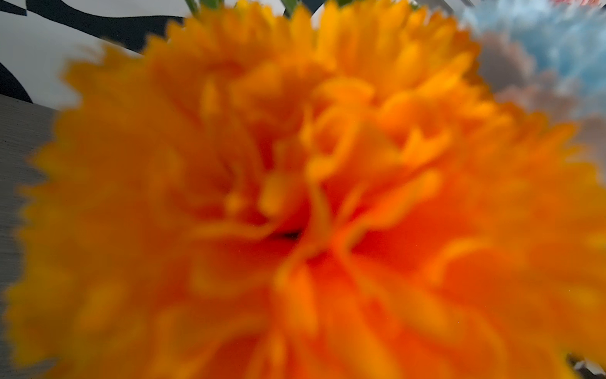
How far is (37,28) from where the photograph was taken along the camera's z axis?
11.94 inches

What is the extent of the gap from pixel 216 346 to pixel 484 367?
58mm

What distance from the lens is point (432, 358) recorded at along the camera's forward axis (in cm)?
5.0

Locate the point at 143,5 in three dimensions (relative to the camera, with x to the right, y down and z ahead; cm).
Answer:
(-19.1, -20.7, 30.3)

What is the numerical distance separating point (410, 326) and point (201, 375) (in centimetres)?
4.3

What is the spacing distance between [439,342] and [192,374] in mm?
48

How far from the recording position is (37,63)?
0.330m

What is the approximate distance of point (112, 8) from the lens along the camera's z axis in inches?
11.84

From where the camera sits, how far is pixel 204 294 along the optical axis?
6.9cm

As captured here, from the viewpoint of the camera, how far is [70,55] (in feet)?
1.081

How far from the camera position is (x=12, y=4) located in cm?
28.4

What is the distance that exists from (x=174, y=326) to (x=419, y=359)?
0.174 feet

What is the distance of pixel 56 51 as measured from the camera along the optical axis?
324mm

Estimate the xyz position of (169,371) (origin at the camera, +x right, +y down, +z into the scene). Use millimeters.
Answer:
(-25, 32, 53)
